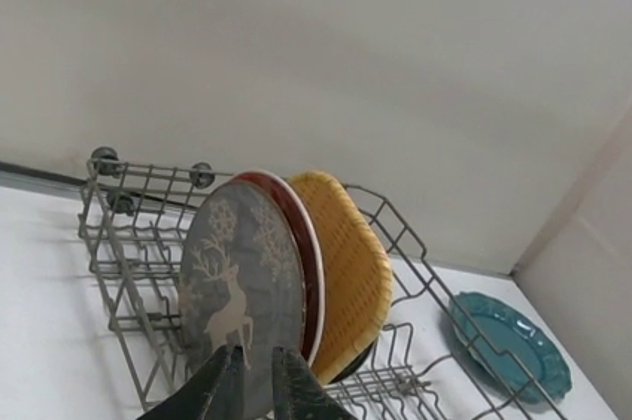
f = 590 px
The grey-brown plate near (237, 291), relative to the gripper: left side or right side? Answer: Left for the grey-brown plate near (237, 291).
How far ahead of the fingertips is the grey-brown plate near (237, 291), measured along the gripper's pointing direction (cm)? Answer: About 23.4 cm, forward only.
